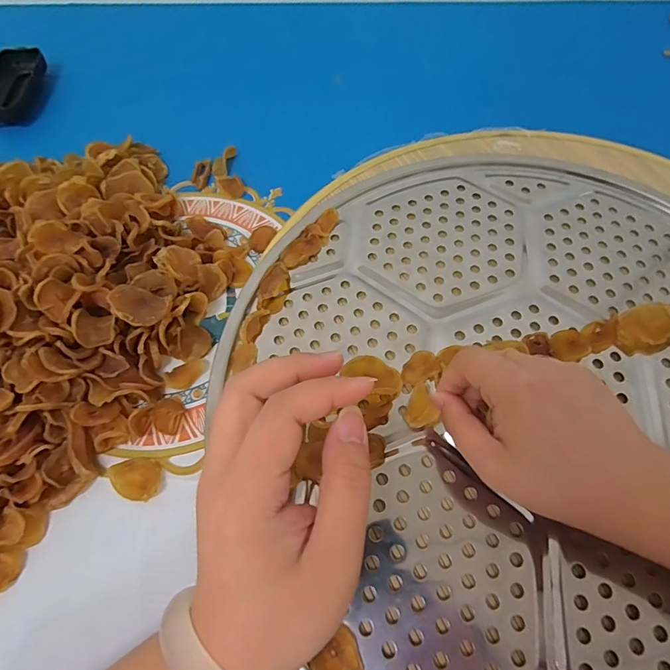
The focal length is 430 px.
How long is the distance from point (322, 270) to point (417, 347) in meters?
0.104

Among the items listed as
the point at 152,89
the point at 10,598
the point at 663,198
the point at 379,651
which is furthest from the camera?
the point at 152,89

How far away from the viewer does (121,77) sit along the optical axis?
0.541m

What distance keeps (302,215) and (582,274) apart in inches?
9.51

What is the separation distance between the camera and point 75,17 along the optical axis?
0.562m

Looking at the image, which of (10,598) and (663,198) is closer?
(10,598)

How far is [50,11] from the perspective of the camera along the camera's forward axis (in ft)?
1.881

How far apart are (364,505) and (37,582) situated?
23.5cm

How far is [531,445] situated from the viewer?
0.214 m

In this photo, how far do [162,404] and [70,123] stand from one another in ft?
1.306

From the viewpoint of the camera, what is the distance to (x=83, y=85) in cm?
52.1

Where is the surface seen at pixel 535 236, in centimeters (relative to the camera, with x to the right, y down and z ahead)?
(17.2, -8.4, 37.0)

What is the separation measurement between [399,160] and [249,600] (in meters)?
0.387

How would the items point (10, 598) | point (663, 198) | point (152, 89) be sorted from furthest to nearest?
point (152, 89), point (663, 198), point (10, 598)

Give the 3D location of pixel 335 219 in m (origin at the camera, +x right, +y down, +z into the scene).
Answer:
(0.000, -0.102, 0.382)

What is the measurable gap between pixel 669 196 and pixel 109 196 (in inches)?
19.42

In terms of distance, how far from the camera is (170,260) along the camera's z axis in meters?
0.349

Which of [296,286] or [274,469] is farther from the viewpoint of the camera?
[296,286]

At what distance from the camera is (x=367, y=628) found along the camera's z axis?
24.6 cm

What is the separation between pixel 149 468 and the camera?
0.298 m

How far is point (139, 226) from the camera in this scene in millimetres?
348

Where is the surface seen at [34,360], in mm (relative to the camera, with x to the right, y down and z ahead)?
(-201, 17, 288)

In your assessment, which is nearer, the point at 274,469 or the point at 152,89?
the point at 274,469
